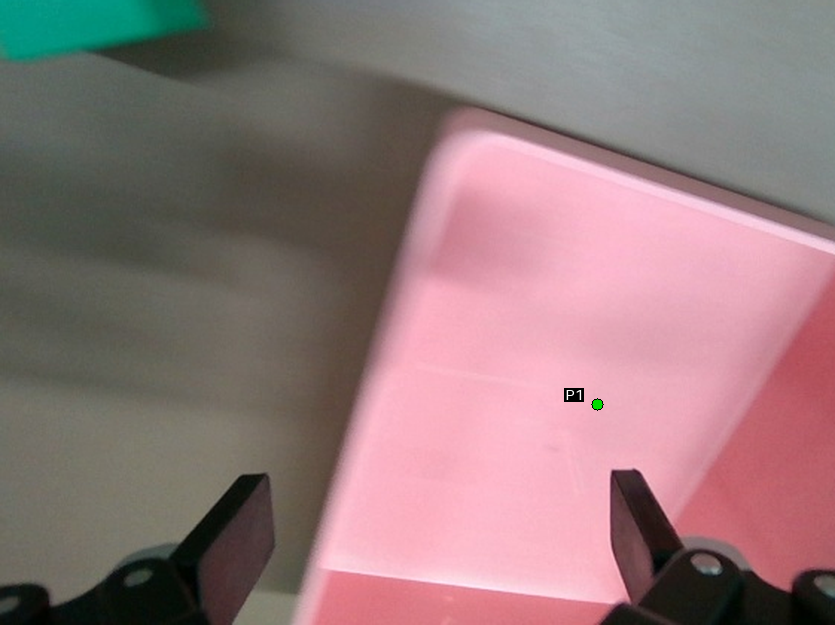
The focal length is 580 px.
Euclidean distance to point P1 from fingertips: 183 mm
